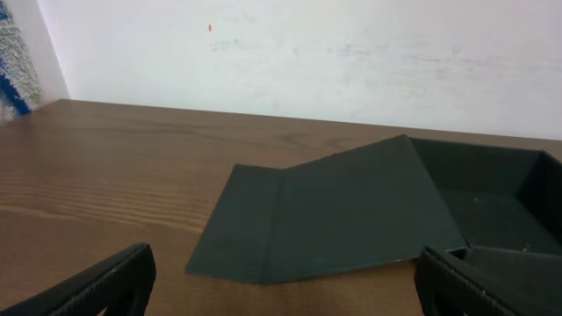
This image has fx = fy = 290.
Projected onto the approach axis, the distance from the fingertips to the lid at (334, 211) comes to 202 millimeters.
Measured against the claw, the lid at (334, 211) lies right.
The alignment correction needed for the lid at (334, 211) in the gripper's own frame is 59 millimeters to the right and 130 millimeters down.
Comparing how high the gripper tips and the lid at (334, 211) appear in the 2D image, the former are lower.
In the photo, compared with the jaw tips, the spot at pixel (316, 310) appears lower.
